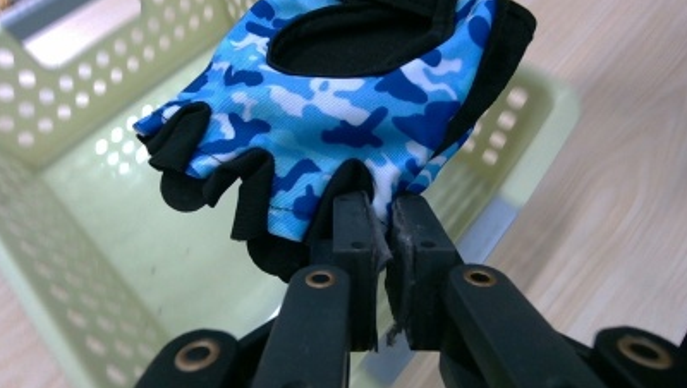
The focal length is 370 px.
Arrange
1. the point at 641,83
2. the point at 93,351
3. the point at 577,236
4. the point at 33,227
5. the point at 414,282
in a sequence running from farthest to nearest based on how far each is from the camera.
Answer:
the point at 641,83
the point at 577,236
the point at 33,227
the point at 93,351
the point at 414,282

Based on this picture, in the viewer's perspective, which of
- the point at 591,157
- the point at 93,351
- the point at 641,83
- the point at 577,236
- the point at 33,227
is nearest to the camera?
the point at 93,351

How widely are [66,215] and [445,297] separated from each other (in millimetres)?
267

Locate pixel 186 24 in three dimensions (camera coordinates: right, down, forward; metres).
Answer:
(-0.126, -0.136, 0.298)

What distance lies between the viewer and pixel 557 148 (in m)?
0.15

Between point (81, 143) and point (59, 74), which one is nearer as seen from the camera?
point (59, 74)

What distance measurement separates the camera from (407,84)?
8.7 cm

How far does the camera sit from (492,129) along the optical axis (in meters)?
0.20

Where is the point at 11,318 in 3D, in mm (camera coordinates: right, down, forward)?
(-199, 75, 224)

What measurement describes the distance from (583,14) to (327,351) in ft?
1.17

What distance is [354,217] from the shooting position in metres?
0.08

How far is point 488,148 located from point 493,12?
13.2cm

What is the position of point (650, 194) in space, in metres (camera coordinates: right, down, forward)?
(0.183, 0.001, 0.219)

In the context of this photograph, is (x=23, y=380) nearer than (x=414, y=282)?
No

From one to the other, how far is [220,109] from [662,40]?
0.34 m

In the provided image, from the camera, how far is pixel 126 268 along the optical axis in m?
0.23

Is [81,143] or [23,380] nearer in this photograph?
[23,380]

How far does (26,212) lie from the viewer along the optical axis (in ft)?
0.66

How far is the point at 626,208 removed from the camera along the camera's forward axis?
0.710 feet

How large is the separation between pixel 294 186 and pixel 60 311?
0.12 m

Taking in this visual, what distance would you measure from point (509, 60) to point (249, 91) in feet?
0.22

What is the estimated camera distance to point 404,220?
0.08 m

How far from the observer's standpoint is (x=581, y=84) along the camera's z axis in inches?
10.35
